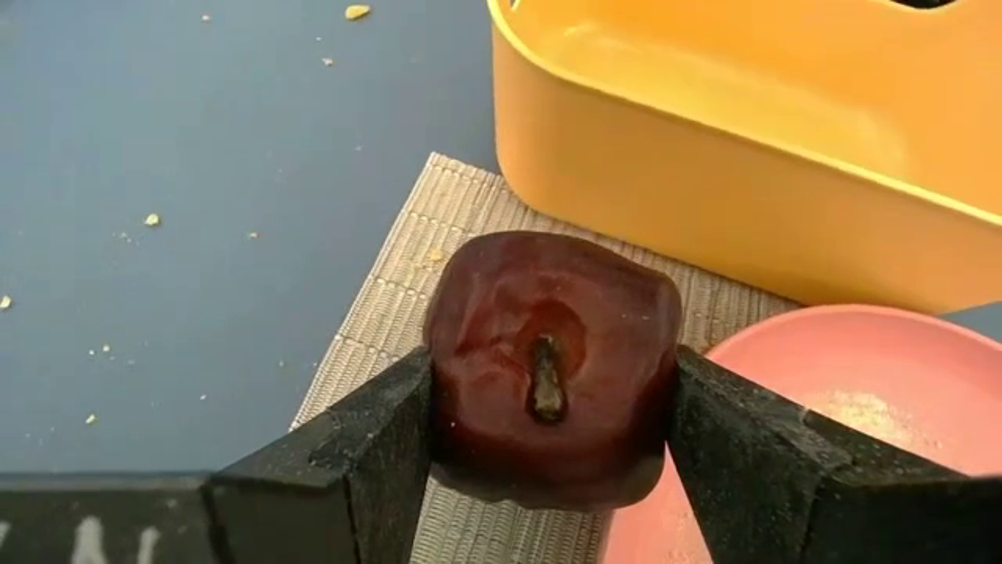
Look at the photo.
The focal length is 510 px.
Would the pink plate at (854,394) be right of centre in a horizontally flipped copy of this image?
no
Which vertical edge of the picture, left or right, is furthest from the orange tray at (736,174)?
left
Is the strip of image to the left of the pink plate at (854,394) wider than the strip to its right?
yes
